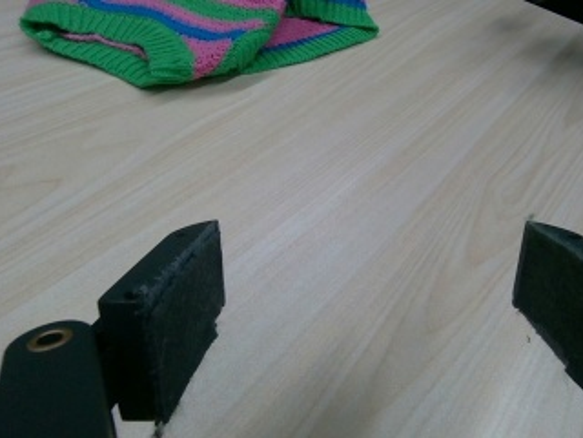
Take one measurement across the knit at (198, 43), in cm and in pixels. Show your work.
True span: about 19.9 cm
Edges: (42, 43), (352, 43)
Span in the image = 352 - 42 = 310 px
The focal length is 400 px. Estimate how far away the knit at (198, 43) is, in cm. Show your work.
Depth = focal length * true span / span in the image = 400 * 19.9 / 310 = 25.7 cm
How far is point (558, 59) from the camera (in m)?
0.336
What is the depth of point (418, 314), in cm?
16.4
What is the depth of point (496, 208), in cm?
21.0
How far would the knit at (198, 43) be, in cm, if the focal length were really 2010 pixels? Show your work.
Depth = focal length * true span / span in the image = 2010 * 19.9 / 310 = 129.0 cm
